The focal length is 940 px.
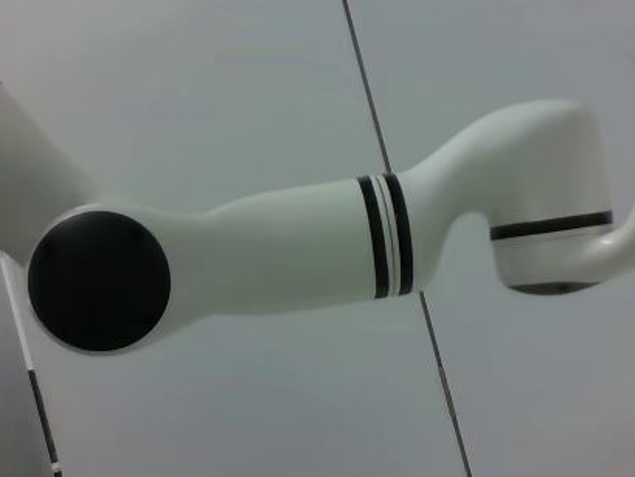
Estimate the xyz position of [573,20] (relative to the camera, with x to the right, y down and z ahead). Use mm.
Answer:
(229, -194, 846)

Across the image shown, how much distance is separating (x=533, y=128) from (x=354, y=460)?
1.471 feet

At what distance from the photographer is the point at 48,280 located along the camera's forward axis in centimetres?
38.2

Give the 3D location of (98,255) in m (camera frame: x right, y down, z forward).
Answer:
(-0.089, 0.007, 0.383)

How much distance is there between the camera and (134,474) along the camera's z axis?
2.662 feet

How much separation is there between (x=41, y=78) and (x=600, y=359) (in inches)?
21.74

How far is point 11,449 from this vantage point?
8.433 ft

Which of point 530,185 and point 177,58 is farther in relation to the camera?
point 177,58

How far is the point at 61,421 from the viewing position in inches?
32.39

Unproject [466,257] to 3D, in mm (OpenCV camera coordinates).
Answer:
(129, 16, 814)

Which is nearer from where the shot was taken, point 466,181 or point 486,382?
point 466,181

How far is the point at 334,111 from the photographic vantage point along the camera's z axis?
85.2 centimetres

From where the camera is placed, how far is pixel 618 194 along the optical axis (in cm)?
82.7

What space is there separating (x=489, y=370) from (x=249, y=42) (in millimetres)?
362

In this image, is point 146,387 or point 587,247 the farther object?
point 146,387

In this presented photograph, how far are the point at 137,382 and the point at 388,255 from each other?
1.500 ft

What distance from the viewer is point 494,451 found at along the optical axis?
78.4 centimetres

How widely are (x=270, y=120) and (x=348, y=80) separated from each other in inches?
3.12

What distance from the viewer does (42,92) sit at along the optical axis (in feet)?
2.832

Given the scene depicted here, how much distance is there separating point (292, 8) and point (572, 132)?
1.578 feet

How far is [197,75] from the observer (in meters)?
0.858
